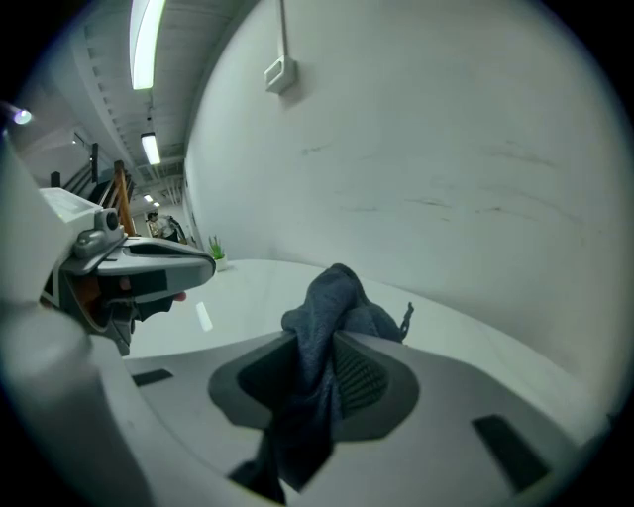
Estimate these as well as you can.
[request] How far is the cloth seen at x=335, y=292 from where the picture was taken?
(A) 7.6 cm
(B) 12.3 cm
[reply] (B)
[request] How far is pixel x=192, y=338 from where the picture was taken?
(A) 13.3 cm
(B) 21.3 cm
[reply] (B)
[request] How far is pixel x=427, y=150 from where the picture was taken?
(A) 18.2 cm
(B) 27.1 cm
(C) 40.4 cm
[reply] (A)
